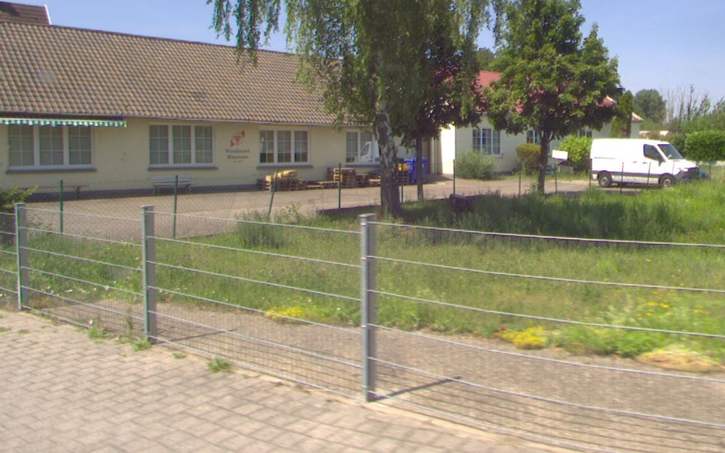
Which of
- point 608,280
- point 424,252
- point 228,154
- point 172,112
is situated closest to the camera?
point 608,280

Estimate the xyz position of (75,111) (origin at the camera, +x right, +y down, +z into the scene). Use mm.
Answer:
(-9949, -3947, 24693)

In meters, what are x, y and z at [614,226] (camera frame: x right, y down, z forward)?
(5.75, 0.01, 14.52)

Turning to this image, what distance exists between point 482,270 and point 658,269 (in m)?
3.00

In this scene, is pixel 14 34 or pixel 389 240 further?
pixel 14 34

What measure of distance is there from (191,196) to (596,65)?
52.9ft

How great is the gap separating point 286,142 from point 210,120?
12.9 ft

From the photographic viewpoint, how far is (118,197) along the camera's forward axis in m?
25.4

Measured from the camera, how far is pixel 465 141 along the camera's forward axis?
37.6 metres

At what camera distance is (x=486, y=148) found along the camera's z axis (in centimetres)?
3884

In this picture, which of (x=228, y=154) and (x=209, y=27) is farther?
(x=228, y=154)

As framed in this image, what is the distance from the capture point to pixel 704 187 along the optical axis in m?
25.7

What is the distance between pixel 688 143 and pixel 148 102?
45140 millimetres

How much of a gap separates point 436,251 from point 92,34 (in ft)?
77.3

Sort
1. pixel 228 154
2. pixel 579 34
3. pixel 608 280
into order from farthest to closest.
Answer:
pixel 228 154, pixel 579 34, pixel 608 280

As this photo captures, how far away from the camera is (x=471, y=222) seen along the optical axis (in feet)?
43.0

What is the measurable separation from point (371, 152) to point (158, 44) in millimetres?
10927

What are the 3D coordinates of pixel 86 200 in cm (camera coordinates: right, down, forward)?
(-941, -93, 2445)

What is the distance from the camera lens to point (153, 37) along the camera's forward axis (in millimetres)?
31648

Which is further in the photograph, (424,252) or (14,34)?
(14,34)

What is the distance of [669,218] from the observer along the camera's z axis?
56.4 feet

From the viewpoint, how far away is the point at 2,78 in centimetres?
2486

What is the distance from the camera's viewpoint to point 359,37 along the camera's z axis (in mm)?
12870
